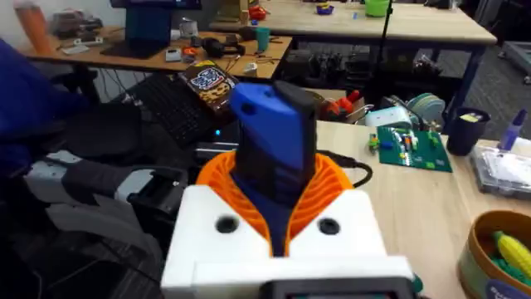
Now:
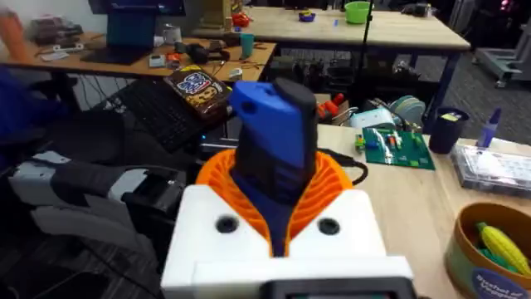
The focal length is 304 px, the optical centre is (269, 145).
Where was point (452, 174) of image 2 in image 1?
[470, 177]
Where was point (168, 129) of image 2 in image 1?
[180, 125]
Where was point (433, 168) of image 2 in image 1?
[450, 170]
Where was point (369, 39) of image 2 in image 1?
[389, 33]
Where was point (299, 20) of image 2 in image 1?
[317, 13]
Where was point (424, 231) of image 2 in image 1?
[437, 236]
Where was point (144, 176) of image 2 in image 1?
[151, 177]
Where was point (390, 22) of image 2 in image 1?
[412, 15]
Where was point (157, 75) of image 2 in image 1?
[173, 70]
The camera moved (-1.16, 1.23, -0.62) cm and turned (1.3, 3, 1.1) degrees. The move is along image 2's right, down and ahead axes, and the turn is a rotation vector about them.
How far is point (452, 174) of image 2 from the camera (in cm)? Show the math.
In image 1: (470, 177)
Lens distortion: small
With the camera's turn undone = (470, 177) rotated by (-1.3, -3, -1.1) degrees = (449, 179)
Shift in y = 179 - 174 = 5 px, too small to triangulate
Depth by eye ~ 71.5 cm
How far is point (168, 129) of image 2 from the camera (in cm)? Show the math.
In image 1: (180, 125)
Lens distortion: small
With the camera's turn undone = (180, 125) rotated by (-1.3, -3, -1.1) degrees = (162, 134)
Shift in x = 162 - 168 = -6 px, too small to triangulate
Depth by eye ~ 84.1 cm
